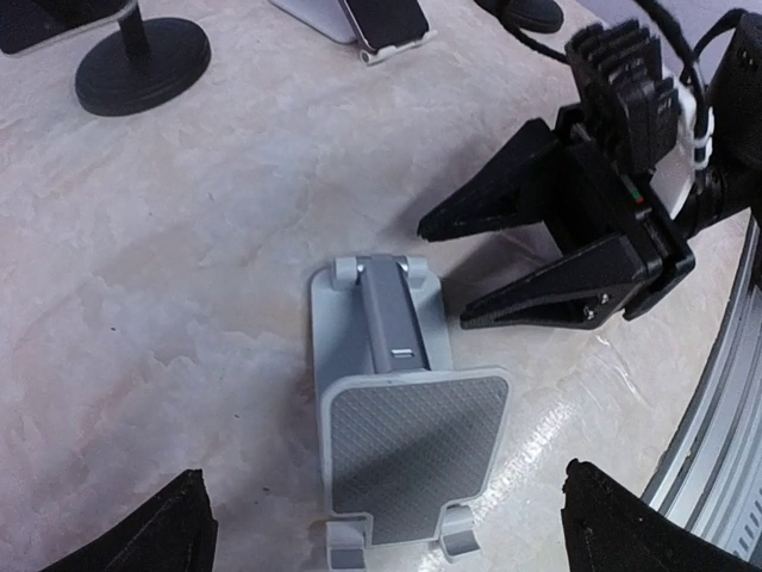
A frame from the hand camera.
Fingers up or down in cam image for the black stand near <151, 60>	Up
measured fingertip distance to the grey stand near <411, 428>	3.9 centimetres
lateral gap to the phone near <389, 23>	Right: 0.6 centimetres
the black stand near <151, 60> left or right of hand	Left
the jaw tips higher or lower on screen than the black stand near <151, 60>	Lower
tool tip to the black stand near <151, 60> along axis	23.4 centimetres
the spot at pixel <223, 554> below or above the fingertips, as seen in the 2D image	Below
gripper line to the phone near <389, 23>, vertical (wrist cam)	Up: 14.5 centimetres
